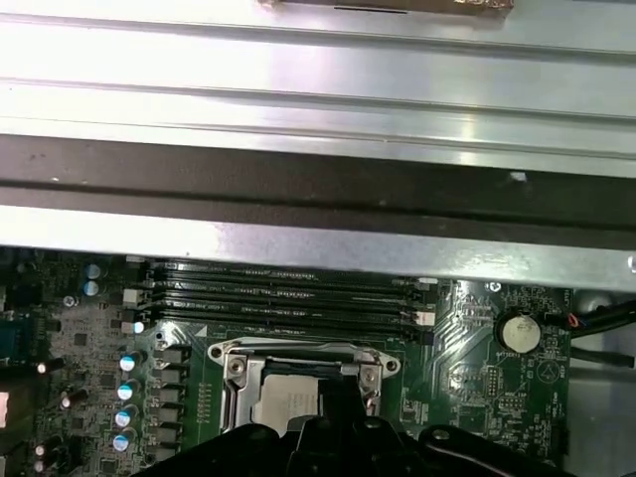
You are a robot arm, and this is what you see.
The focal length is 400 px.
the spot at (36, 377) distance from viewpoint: 203 mm
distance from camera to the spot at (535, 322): 205 mm
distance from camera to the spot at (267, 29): 240 mm
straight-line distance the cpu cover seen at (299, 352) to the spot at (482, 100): 186 mm
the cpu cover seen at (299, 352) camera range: 208 mm
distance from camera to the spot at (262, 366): 204 mm
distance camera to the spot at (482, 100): 241 mm
